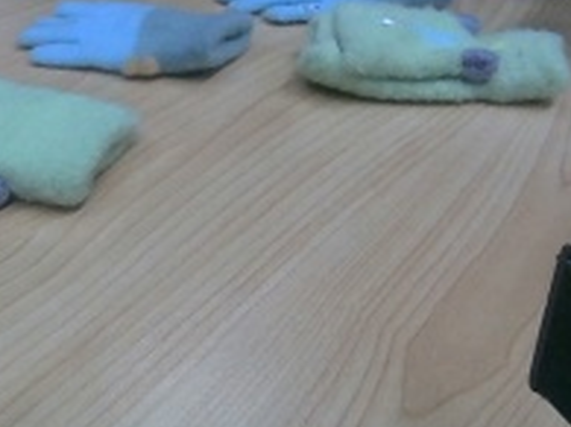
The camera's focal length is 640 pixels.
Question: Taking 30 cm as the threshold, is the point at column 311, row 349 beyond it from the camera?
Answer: no

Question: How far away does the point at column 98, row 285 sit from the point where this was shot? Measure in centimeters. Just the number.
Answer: 19

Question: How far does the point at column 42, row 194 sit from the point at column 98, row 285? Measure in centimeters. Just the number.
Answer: 5

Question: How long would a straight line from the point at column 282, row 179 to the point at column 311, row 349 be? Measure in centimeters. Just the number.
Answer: 9

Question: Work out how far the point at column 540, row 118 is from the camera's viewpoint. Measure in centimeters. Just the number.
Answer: 29

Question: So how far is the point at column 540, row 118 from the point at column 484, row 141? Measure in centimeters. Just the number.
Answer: 3

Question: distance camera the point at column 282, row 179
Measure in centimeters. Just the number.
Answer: 24

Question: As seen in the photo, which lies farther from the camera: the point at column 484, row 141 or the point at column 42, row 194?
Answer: point at column 484, row 141

